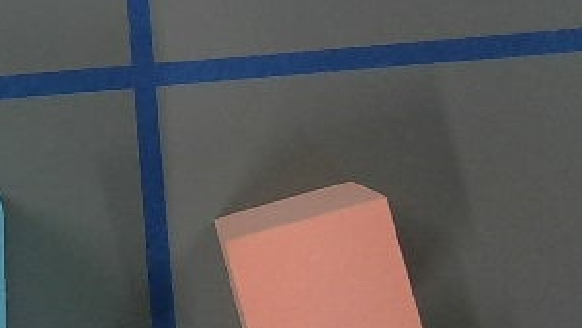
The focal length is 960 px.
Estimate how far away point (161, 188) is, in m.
0.408
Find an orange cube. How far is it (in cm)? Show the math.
Position in the image: (317, 268)
Endpoints: (240, 311), (403, 265)
Apparent size = sqrt((403 - 240)**2 + (311 - 265)**2) = 169 px
Physical size ~ 6.1 cm
Depth = focal length * physical size / apparent size = 960 * 6.1 / 169 = 34.7 cm
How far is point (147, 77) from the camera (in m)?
0.411
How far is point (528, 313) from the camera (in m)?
0.404
